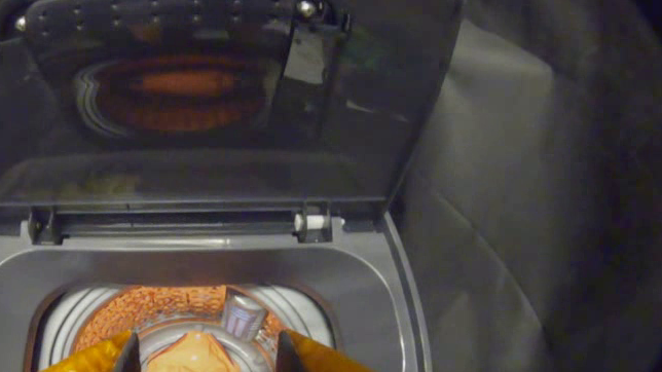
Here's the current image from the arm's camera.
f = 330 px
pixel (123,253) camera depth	20.7 cm
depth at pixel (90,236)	20.7 cm
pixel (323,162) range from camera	26.1 cm
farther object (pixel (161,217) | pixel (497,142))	pixel (497,142)
